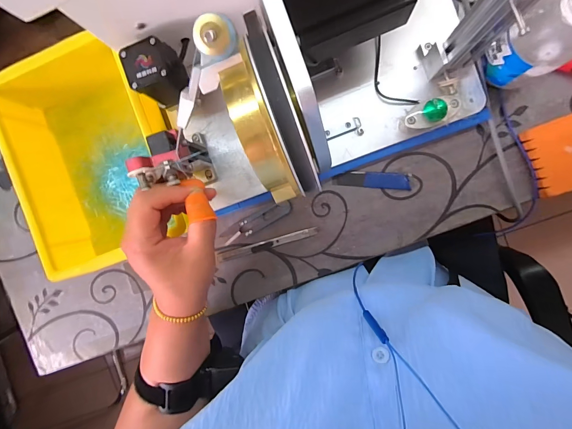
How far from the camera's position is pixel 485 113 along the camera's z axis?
1.116 feet

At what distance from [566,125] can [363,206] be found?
235 mm

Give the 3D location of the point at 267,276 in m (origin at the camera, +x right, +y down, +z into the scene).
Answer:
(-0.024, 0.082, 0.396)

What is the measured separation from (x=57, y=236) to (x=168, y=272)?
0.715 ft

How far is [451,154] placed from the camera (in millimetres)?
363

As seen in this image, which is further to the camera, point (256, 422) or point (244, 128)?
point (256, 422)

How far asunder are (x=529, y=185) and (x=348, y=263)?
0.749 feet

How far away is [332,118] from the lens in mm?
352

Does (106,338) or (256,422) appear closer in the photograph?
(256,422)

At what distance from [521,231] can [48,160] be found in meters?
1.217

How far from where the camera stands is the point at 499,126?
0.352m

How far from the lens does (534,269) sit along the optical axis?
416 mm

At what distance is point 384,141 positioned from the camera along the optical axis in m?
0.351

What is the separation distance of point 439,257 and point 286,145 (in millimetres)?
384

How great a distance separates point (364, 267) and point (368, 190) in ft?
0.331

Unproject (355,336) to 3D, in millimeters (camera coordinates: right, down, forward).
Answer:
(57, 101, 249)

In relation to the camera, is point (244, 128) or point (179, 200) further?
point (179, 200)

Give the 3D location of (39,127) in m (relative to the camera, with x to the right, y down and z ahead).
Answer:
(-0.330, -0.116, 0.403)

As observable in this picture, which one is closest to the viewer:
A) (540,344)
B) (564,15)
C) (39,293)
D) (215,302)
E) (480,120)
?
(540,344)

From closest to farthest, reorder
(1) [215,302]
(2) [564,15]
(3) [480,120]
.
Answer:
1. (2) [564,15]
2. (3) [480,120]
3. (1) [215,302]

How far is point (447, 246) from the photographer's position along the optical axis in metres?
0.466

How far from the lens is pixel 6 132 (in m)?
0.362

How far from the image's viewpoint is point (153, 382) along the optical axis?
12.47 inches
